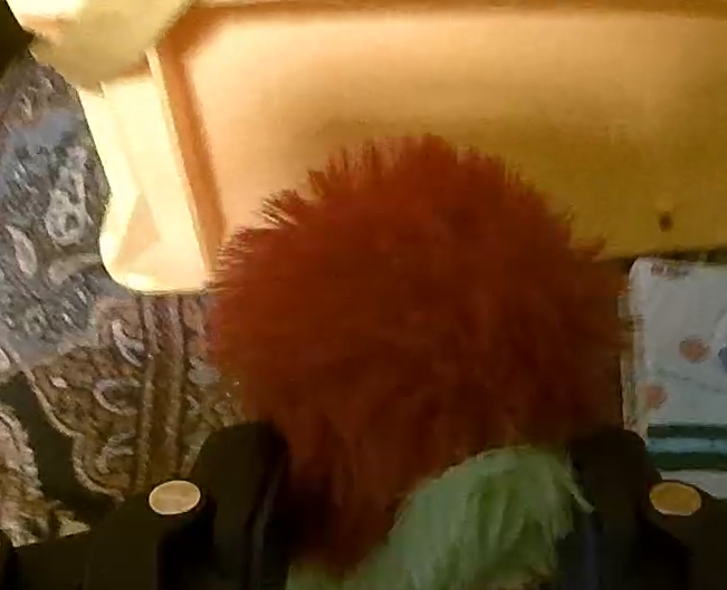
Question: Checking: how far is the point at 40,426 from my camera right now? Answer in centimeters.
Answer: Its depth is about 19.8 cm.

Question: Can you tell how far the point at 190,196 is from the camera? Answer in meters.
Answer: 0.187 m or so.

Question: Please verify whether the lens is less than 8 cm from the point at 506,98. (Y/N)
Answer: N

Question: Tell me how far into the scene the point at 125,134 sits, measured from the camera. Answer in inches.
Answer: That's 7.1 in.

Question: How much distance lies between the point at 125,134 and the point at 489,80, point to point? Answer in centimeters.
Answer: ~10.2 cm

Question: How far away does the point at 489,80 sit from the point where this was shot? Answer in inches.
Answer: It's 6.9 in away.

